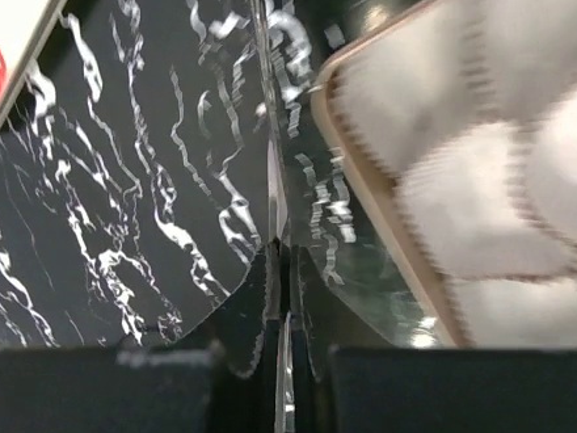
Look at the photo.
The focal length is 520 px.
- How far are pixel (405, 381) and pixel (68, 302) from each other, in cm?
- 47.6 cm.
- In this image, which is closer: pixel (357, 205) or pixel (413, 231)?
- Pixel (413, 231).
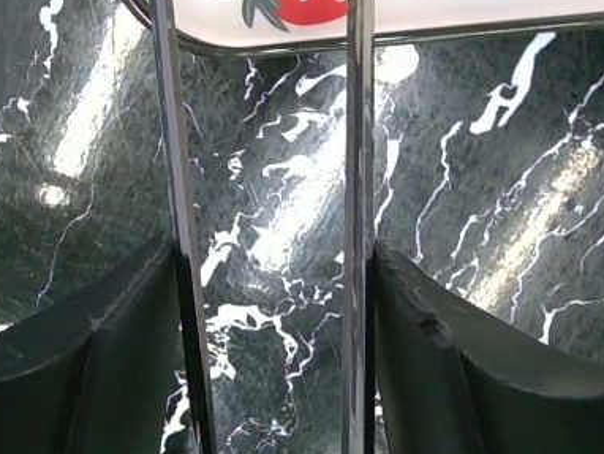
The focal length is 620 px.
- How far are pixel (449, 393) and pixel (46, 108) from each other, in cm?
- 21.2 cm.
- In this image, which is closer: pixel (449, 393) or pixel (552, 302)?
- Pixel (449, 393).
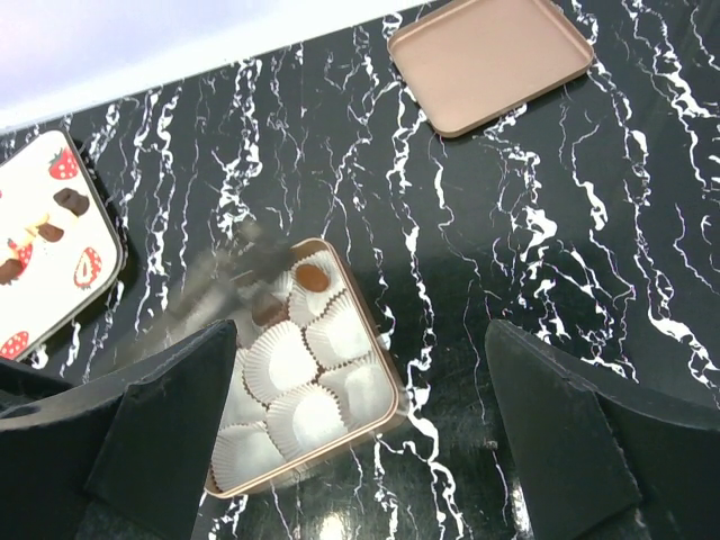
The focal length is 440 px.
- How far are pixel (669, 493) and pixel (462, 97) from each other, in cm?
- 50.2 cm.
- In this image, which is closer: pixel (300, 394) or pixel (669, 493)?
- Pixel (669, 493).
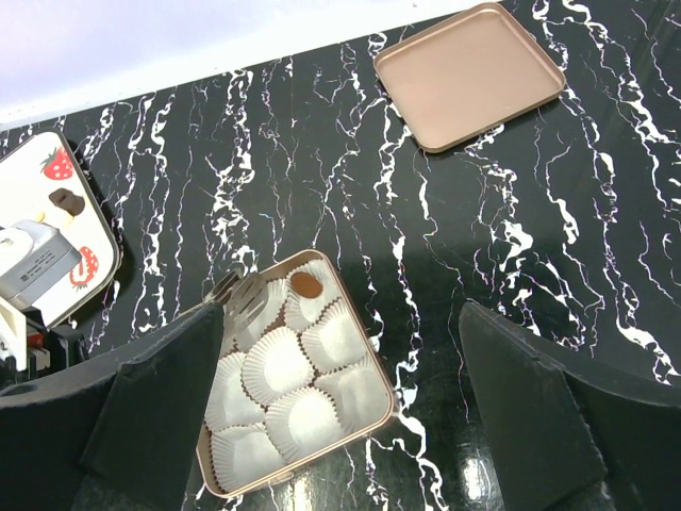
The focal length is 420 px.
- How far are pixel (439, 329) and pixel (662, 437) from each other, in cm?
- 37.4 cm.
- In this image, which is closer: pixel (50, 100) or pixel (648, 92)?
- Pixel (648, 92).
